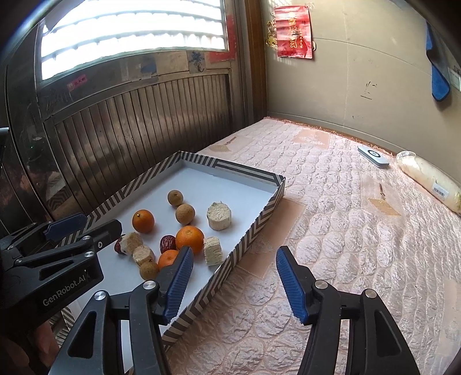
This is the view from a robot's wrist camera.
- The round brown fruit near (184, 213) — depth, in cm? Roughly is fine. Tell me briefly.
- Measured from the camera, the round brown fruit near (184, 213) is 23 centimeters away.
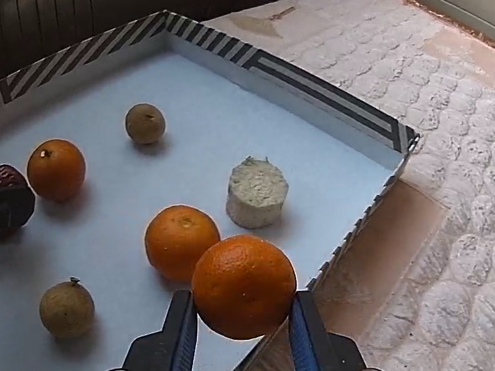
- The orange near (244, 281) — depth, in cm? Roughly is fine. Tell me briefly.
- Measured from the camera, the orange near (244, 281) is 11 centimeters away.
